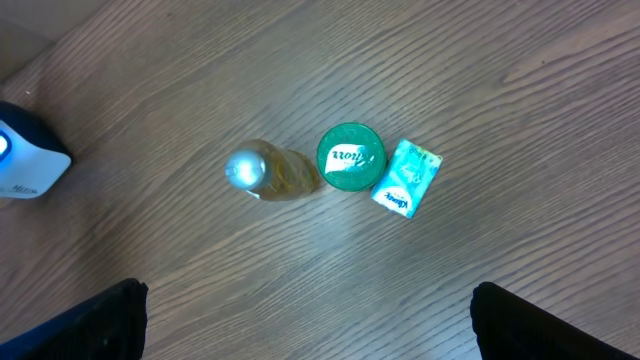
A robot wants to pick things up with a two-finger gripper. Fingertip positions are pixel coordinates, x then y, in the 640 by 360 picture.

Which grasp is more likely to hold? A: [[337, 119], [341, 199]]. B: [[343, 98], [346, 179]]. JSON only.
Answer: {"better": "A", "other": "finger_hits_object"}

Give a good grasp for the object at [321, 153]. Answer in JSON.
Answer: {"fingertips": [[345, 197], [355, 121]]}

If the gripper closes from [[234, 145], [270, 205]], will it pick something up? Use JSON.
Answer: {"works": true}

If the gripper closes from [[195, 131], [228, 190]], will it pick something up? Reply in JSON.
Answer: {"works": false, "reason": "slips"}

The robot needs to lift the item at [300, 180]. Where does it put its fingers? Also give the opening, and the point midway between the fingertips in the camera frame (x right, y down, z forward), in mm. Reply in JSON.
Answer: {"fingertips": [[237, 195], [293, 152]], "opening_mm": 59, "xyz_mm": [-43, -4, 265]}

